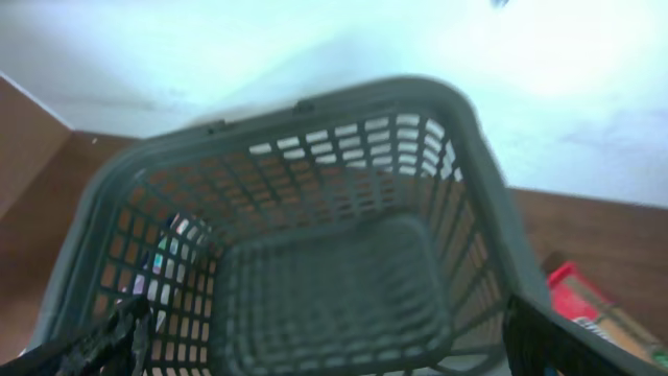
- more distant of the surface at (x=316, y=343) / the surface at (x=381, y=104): The surface at (x=316, y=343).
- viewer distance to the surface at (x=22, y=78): 781 millimetres.
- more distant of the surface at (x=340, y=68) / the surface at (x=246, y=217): The surface at (x=246, y=217).
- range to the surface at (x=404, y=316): 477 millimetres.
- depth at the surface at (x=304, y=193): 502 millimetres.
